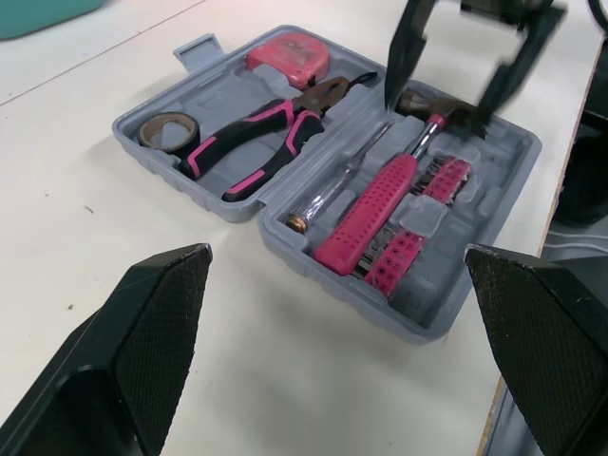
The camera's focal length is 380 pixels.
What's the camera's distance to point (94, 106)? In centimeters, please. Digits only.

29.5

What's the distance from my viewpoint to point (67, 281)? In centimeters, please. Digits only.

20.9

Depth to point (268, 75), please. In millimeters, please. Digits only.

308

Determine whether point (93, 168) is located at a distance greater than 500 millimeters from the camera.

no

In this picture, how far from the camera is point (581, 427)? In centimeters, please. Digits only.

6.1

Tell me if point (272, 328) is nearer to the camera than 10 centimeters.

no

